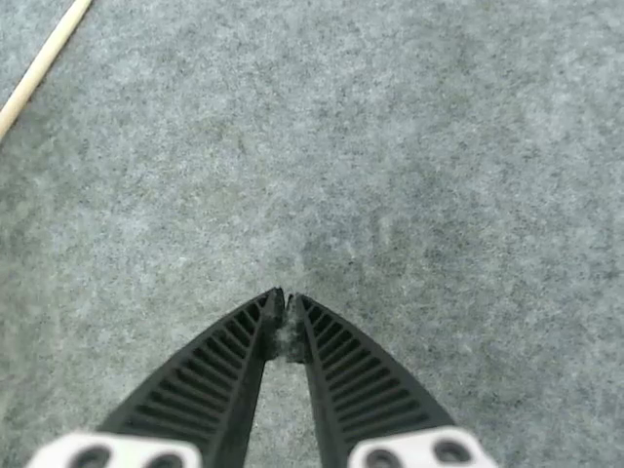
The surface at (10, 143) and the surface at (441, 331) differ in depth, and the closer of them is the surface at (441, 331).
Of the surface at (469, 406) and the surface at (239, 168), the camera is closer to the surface at (469, 406).
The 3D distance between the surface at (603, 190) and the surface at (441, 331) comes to 78 mm.
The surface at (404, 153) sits 169 mm from the camera.
